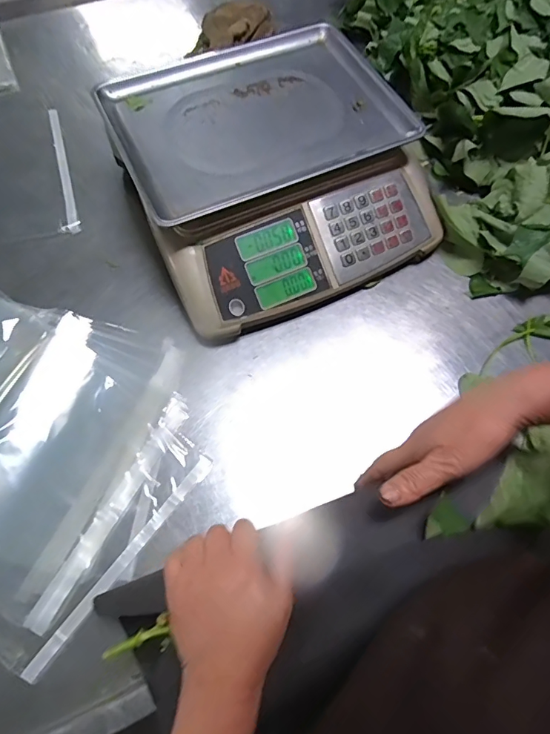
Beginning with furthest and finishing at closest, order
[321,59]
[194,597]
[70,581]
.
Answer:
1. [321,59]
2. [70,581]
3. [194,597]

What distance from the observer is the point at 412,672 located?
0.206 m

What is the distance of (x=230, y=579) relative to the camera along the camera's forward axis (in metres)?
0.325

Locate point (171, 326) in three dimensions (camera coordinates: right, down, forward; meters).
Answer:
(-0.125, -0.049, 0.540)

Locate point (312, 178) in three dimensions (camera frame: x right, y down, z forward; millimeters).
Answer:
(44, -221, 523)

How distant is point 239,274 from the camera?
0.508 metres

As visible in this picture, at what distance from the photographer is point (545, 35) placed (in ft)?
1.967

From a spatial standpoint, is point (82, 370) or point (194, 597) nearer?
point (194, 597)

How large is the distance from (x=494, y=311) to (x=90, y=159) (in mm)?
586

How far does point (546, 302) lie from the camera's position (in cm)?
57.2

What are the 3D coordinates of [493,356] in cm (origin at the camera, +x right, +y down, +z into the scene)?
(26.2, -1.2, 53.6)

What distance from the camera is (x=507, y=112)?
576mm

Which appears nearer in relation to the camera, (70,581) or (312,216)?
(70,581)

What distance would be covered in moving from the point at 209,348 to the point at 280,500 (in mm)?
193

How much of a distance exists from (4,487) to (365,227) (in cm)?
48.6

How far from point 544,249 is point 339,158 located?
0.866 feet

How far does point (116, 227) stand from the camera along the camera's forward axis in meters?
0.592

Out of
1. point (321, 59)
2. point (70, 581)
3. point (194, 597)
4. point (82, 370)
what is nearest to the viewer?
point (194, 597)

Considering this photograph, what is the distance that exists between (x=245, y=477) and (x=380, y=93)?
0.485 metres

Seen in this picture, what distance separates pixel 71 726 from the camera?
0.350 meters

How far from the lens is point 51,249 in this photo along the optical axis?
57.4 centimetres

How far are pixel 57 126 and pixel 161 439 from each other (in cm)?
50.9

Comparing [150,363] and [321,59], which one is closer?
[150,363]
